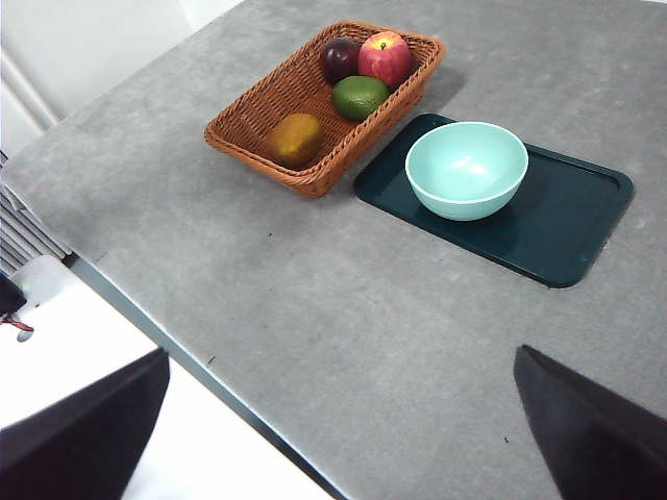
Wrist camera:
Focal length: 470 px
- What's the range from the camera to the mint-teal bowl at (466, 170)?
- Somewhere near 0.532 meters.
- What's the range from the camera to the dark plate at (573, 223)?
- Somewhere near 0.472 meters.
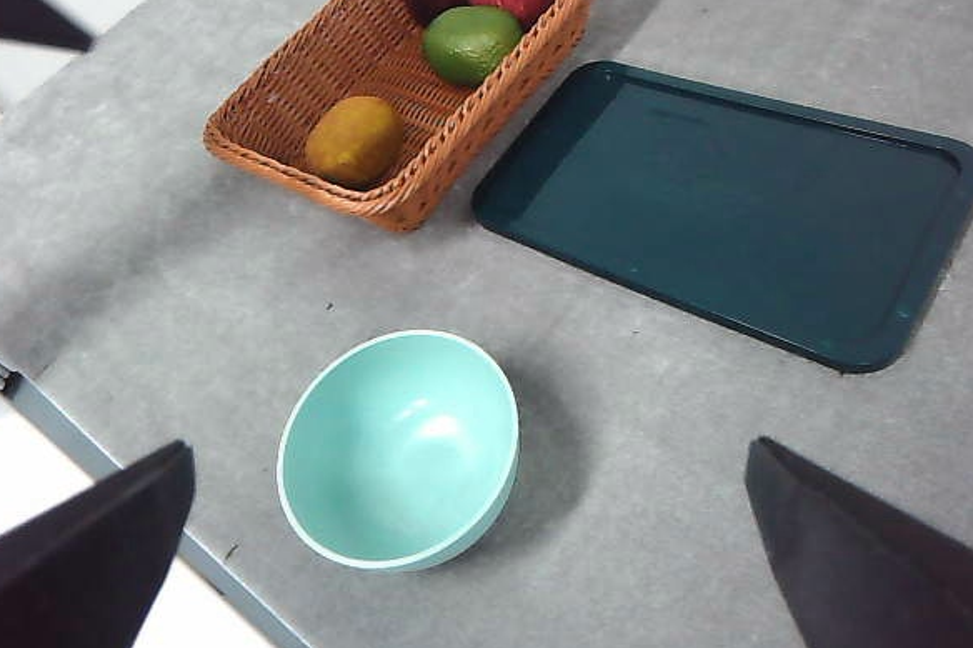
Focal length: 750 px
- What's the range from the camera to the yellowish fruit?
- Somewhere near 0.499 meters.
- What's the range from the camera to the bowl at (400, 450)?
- Somewhere near 0.404 meters.
